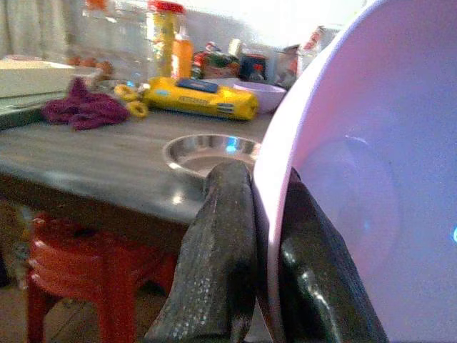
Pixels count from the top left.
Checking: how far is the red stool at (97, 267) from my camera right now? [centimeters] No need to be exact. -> Looks like 57cm.
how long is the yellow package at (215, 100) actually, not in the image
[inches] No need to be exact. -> Estimated 9in.
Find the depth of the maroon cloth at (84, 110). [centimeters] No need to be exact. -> The maroon cloth at (84, 110) sits about 48cm away.
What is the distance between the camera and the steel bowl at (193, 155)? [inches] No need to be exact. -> 15in.
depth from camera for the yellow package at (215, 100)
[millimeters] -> The camera is 599mm from the yellow package at (215, 100).
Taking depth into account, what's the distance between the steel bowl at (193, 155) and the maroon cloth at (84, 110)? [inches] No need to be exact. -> 9in or so.
